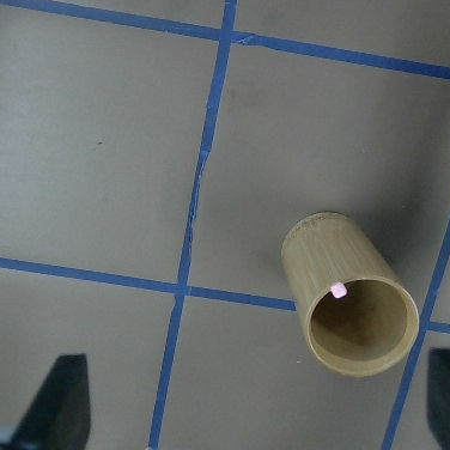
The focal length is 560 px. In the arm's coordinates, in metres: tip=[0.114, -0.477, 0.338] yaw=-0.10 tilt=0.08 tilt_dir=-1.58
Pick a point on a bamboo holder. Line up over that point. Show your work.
Bamboo holder: pixel (360, 333)
Where the gripper would land: (224, 154)
Error right in the image ≈ 0.105 m
Error up in the image ≈ -0.134 m
Image right, in the arm's axes = (cos(yaw), sin(yaw)) = (cos(-0.10), sin(-0.10)) = (0.995, -0.100)
Image up, in the arm's axes = (-sin(yaw), cos(yaw)) = (0.100, 0.995)
Move = error right · image right + error up · image up = 0.105 · (0.995, -0.100) + (-0.134) · (0.100, 0.995) = (0.091, -0.144) m
Goal = tip + move = (0.114, -0.477) + (0.091, -0.144) = (0.205, -0.621) m
Distance to move = √(0.091² + (-0.144)²) = 0.170 m
Lined up before moving (within 0.02 m)? 0.170 ≥ 0.02, so no
